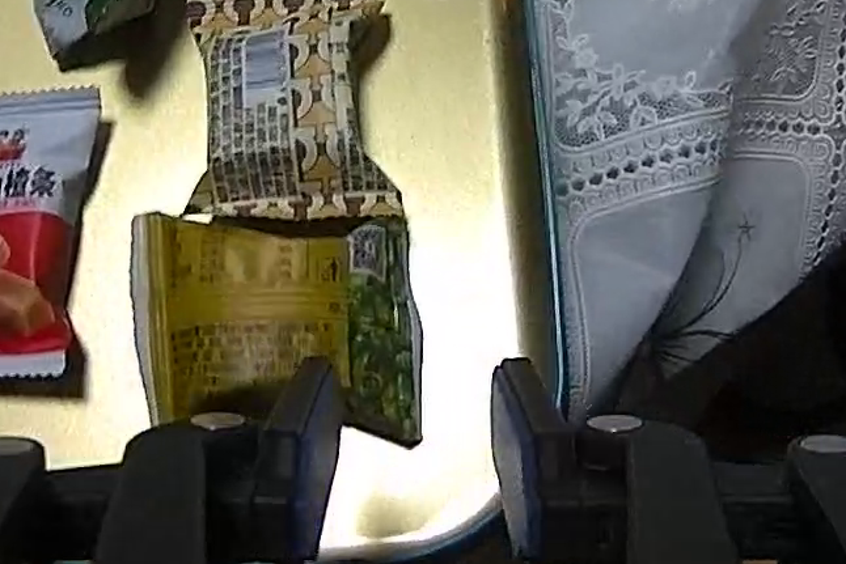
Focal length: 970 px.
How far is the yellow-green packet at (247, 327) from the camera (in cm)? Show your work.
Real size ≈ 6.4 cm
Opposite edges: (137, 324), (419, 334)
Apparent size = √((419 − 137)² + (334 − 324)²) = 282 px
Depth = focal length × real size / apparent size = 970 × 6.4 / 282 = 22.0 cm
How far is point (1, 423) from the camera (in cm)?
21.5
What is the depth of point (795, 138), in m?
0.29
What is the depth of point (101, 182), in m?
0.24
